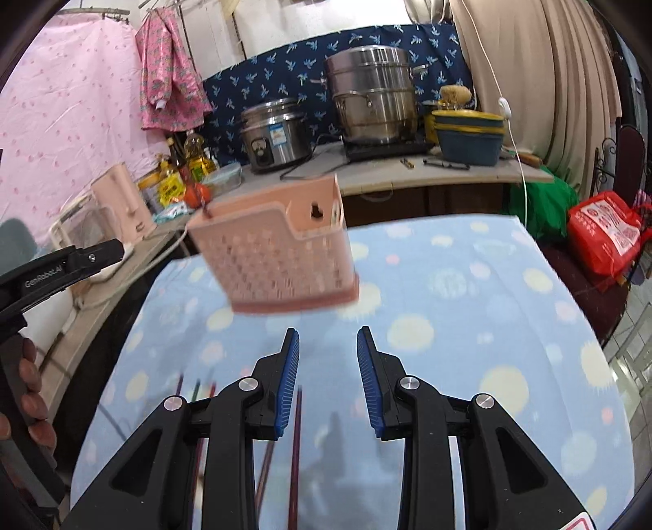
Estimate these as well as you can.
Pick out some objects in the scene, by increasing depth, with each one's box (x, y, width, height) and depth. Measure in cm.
pink plastic basket: [189, 176, 170, 138], 26.4 cm
blue plastic basin: [437, 130, 66, 36], 50.7 cm
stainless steel steamer pot: [318, 45, 109, 99], 55.9 cm
cooking oil bottle: [158, 159, 27, 49], 76.1 cm
cooking oil bottle: [184, 130, 32, 52], 85.9 cm

